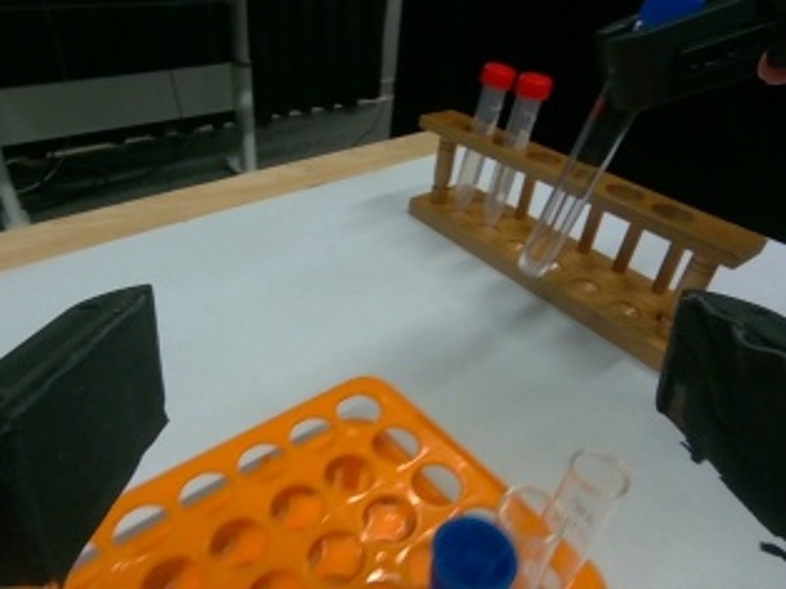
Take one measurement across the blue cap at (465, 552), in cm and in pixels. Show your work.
Physical size ≈ 1.6 cm
Edges: (432, 552), (515, 552)
Size in pixels = 515 - 432 = 83 px
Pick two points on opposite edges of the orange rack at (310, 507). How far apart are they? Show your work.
Physical size ≈ 12.5 cm
Edges: (144, 486), (498, 479)
Size in pixels = √((498 - 144)² + (486 - 479)²) = 354 px
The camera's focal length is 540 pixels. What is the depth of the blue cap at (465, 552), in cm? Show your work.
Distance = focal length · physical size / size in pixels = 540 · 1.6 / 83 = 10.4 cm
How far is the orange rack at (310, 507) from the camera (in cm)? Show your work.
Distance = focal length · physical size / size in pixels = 540 · 12.5 / 354 = 19.1 cm
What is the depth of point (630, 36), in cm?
17.0
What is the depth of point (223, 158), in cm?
210.3
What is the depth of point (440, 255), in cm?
41.6
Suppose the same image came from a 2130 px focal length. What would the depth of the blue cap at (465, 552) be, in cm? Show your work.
Distance = focal length · physical size / size in pixels = 2130 · 1.6 / 83 = 41.1 cm
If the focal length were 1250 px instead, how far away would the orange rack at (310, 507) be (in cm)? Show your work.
Distance = focal length · physical size / size in pixels = 1250 · 12.5 / 354 = 44.1 cm
